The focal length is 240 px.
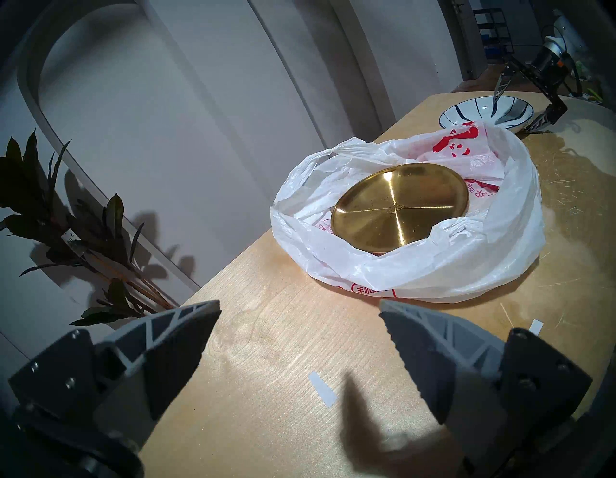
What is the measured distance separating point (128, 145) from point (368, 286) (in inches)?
60.50

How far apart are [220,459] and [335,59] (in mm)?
2322

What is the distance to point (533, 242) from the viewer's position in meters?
0.193

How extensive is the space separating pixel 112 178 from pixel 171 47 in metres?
0.823

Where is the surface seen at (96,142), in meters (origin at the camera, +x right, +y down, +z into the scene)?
(-1.147, -0.526, 1.077)

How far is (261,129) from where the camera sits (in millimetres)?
1474

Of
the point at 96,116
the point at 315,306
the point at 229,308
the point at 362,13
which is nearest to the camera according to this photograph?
the point at 315,306

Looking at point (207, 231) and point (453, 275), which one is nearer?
point (453, 275)

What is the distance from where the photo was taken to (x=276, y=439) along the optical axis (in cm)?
22.4

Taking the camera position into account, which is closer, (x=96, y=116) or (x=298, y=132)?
(x=96, y=116)

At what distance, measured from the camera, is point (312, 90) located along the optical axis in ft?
5.647

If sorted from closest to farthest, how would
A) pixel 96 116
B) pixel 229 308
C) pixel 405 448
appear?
1. pixel 405 448
2. pixel 229 308
3. pixel 96 116

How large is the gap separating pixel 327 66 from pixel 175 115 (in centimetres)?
123.3

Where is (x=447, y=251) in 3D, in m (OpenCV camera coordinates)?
(0.125, 0.012, 0.195)

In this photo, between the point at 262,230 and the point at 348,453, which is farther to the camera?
the point at 262,230

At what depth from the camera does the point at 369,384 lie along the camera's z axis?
8.96 inches

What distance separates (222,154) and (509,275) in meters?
1.577

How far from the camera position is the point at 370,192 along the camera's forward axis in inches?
17.84

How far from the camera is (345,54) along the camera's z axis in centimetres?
178.9

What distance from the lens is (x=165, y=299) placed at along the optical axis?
1.379 meters

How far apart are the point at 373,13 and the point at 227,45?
1.286 m

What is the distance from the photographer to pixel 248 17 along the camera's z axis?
115.6cm

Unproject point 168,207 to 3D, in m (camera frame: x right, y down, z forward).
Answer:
(-0.855, -0.191, 1.400)
